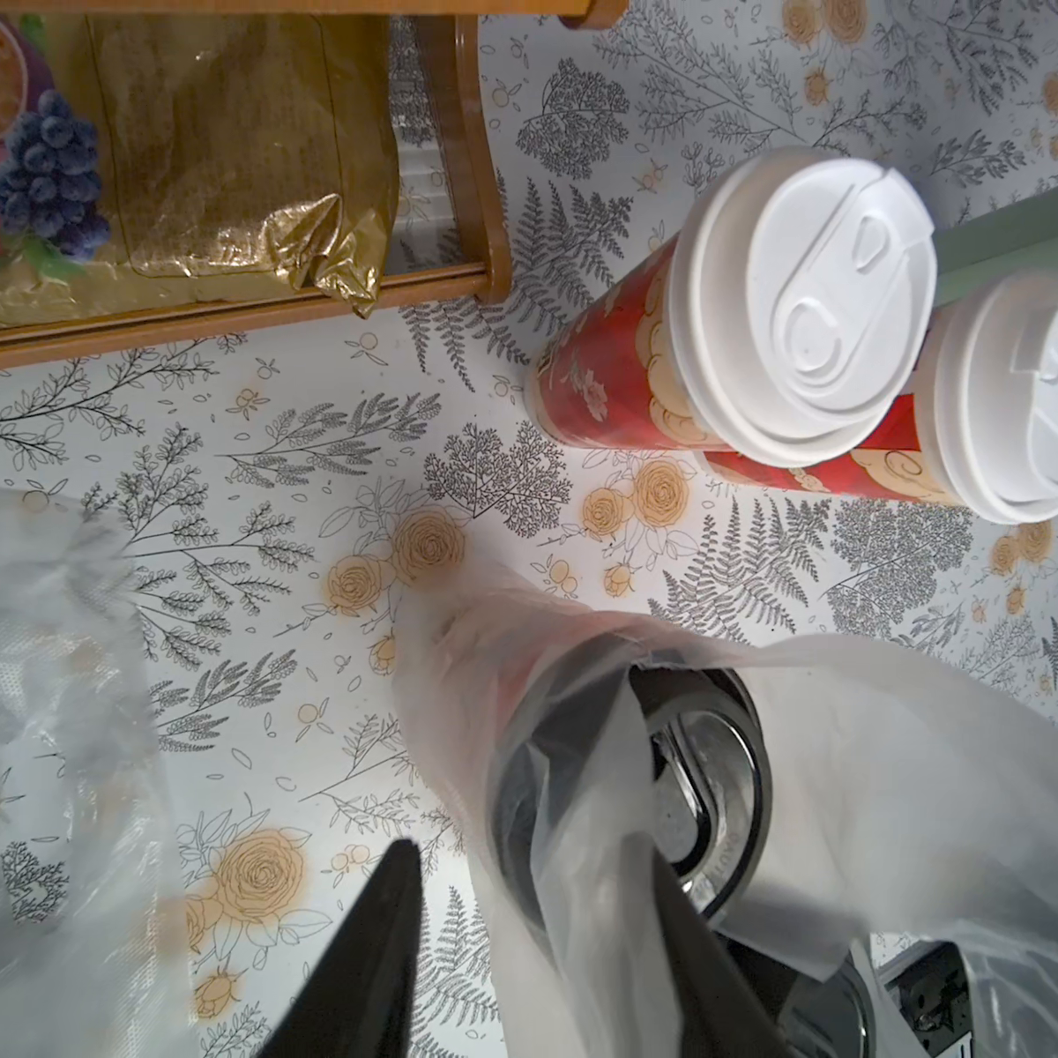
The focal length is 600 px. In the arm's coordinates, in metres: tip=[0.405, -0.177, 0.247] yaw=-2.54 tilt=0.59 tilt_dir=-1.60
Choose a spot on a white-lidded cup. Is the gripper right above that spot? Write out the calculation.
White-lidded cup: at (747, 346)
Going straight down, the gripper lands at: (351, 630)
Offset right in the image ≈ 0.085 m
Offset up in the image ≈ 0.096 m
Image right, in the arm's axes = (cos(yaw), sin(yaw)) = (cos(-2.54), sin(-2.54)) = (-0.824, -0.566)
Image up, in the arm's axes = (-sin(yaw), cos(yaw)) = (0.566, -0.824)
Move = offset right × image right + offset up × image up = 0.085 × (-0.824, -0.566) + 0.096 × (0.566, -0.824) = (-0.016, -0.127) m
Target = tip + move = (0.405, -0.177) + (-0.016, -0.127) = (0.389, -0.304) m
Distance to move = √((-0.016)² + (-0.127)²) = 0.128 m
Lined up (within 0.02 m)? 0.128 ≥ 0.02, so no
